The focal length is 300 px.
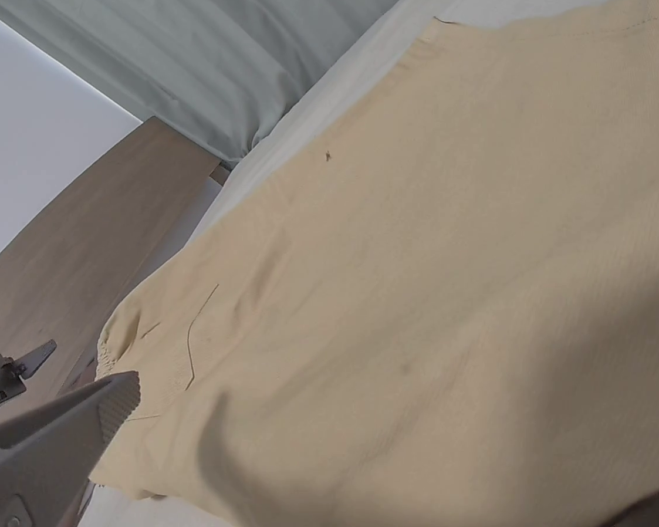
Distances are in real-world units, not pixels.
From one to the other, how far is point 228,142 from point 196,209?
1.095 feet

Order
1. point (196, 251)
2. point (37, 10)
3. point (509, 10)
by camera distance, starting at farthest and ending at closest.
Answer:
point (37, 10)
point (196, 251)
point (509, 10)

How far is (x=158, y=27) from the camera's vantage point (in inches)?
32.21

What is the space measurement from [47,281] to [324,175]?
95.1 centimetres

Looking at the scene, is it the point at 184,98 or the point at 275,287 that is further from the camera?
the point at 184,98

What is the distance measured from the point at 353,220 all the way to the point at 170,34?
1.235 m

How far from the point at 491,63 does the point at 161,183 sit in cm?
119.3

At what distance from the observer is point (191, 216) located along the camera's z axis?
3.650ft

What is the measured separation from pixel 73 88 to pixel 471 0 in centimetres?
158.5

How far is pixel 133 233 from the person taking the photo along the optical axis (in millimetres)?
906

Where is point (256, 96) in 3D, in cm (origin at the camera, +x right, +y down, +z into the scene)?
(-27.0, -64.0, 103.5)

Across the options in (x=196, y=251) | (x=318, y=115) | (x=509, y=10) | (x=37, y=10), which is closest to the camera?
(x=509, y=10)

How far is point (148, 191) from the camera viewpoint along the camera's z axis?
99.5cm

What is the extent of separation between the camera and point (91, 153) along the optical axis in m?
0.928

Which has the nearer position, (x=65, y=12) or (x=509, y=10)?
(x=509, y=10)

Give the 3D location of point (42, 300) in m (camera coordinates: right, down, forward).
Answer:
(-0.810, 0.137, 0.640)

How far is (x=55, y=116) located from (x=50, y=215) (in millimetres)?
524

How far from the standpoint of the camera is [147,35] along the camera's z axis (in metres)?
0.844

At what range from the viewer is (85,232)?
0.791m

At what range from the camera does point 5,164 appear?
667 mm

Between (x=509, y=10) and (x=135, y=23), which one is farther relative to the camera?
(x=135, y=23)

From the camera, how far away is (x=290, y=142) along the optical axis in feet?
1.661

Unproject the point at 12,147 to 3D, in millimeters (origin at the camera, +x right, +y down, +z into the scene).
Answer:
(-1166, -398, 695)
